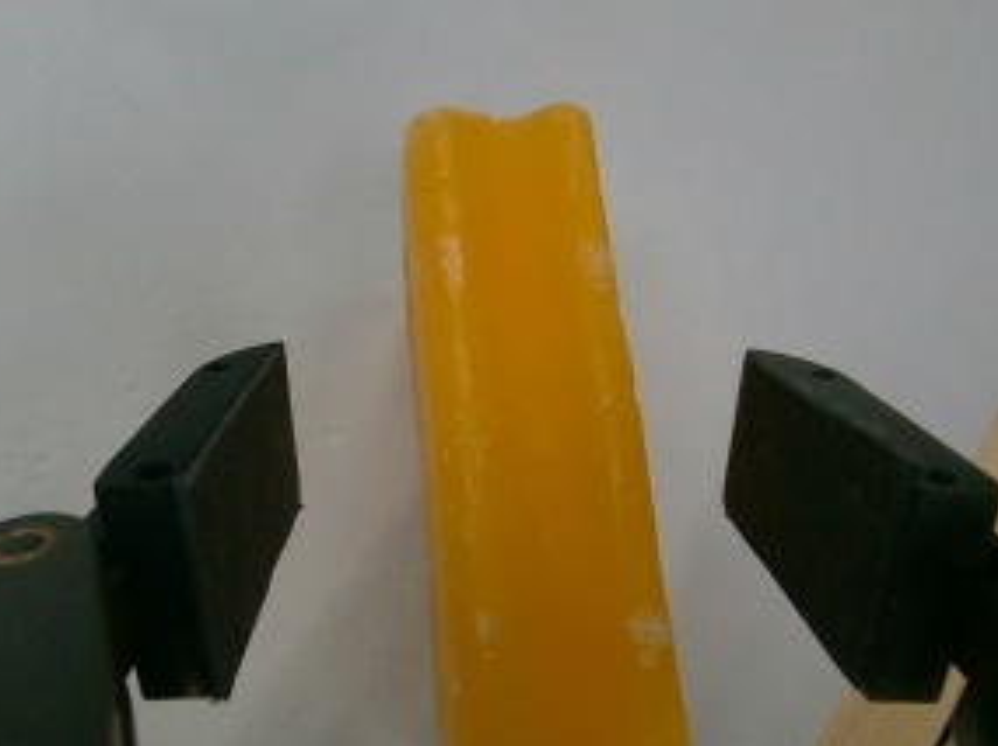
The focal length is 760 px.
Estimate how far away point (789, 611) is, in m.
0.166
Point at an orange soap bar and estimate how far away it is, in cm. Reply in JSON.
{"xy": [558, 670], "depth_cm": 9.2}
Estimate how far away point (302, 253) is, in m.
0.179
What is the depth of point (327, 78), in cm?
19.2
